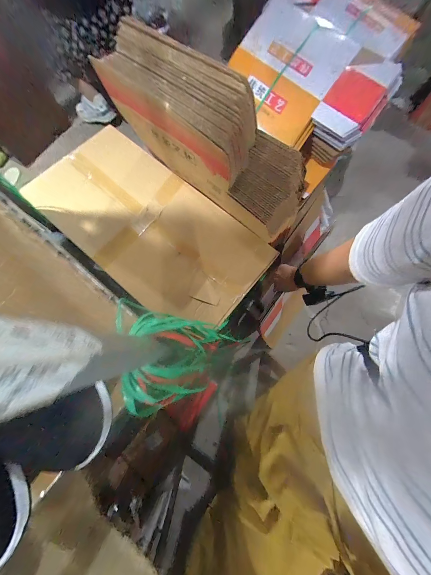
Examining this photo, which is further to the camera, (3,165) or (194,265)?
(3,165)

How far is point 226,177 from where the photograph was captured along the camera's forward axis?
40.5cm

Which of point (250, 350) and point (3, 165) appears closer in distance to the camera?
point (250, 350)

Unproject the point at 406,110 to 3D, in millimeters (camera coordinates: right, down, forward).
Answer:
(1257, -1163, 1426)

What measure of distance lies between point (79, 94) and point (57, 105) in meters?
0.139

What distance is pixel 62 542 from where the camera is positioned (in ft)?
0.887

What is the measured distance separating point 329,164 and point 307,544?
97.4 cm

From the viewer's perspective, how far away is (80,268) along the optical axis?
0.892 feet

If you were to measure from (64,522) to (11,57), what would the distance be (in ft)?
5.739

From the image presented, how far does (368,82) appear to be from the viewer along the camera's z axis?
0.675 meters

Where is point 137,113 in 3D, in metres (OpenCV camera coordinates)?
(-0.148, -0.331, 0.412)

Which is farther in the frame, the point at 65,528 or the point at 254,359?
the point at 254,359

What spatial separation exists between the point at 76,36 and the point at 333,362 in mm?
1478

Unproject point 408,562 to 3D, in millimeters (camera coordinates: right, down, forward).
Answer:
(181, 257, 203)

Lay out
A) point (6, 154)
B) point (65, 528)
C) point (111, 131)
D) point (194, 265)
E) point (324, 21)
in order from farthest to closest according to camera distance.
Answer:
point (6, 154)
point (324, 21)
point (111, 131)
point (194, 265)
point (65, 528)

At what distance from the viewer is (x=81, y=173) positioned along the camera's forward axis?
0.595m

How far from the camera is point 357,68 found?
25.51 inches

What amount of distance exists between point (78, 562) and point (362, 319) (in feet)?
3.460

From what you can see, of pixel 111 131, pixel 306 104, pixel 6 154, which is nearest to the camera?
pixel 111 131

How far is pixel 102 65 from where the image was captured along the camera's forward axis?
1.161 ft

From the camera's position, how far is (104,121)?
1.288 metres

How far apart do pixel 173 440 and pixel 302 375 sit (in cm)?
66.3

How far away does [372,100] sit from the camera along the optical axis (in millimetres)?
739
